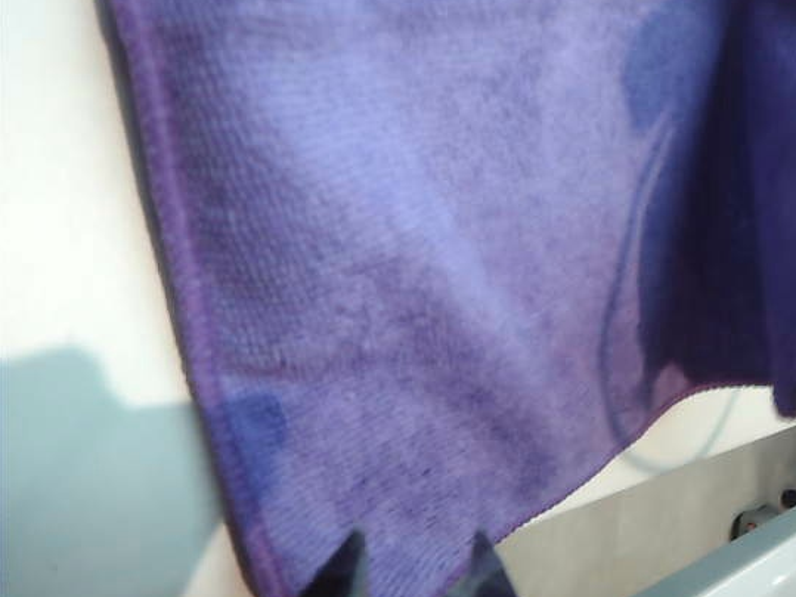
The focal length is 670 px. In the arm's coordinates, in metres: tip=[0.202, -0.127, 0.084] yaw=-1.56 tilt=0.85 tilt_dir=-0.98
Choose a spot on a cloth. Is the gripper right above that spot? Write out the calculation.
Cloth: pixel (495, 191)
Going straight down, the gripper lands at: (232, 449)
Offset right in the picture: about 0.072 m
Offset up in the picture: about 0.058 m
Picture right, in the arm's axes = (cos(yaw), sin(yaw)) = (cos(-1.56), sin(-1.56)) = (0.011, -1.000)
Picture up, in the arm's axes = (-sin(yaw), cos(yaw)) = (1.000, 0.011)
Move = offset right * picture right + offset up * picture up = 0.072 * (0.011, -1.000) + 0.058 * (1.000, 0.011) = (0.059, -0.071) m
New position = tip + move = (0.202, -0.127) + (0.059, -0.071) = (0.261, -0.198) m
Length of the move = sqrt(0.059^2 + (-0.071)^2) = 0.092 m
Lined up (within 0.02 m)? 0.092 >= 0.02, so no
